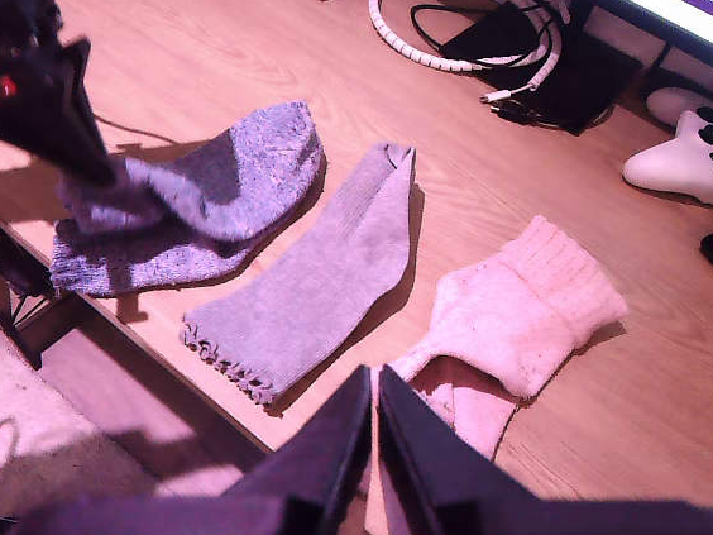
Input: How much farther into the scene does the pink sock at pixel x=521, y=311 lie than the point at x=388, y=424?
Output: About 31.0 cm
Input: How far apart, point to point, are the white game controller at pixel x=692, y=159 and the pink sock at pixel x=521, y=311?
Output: About 25.7 cm
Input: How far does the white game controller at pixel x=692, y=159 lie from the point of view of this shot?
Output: About 52.6 cm
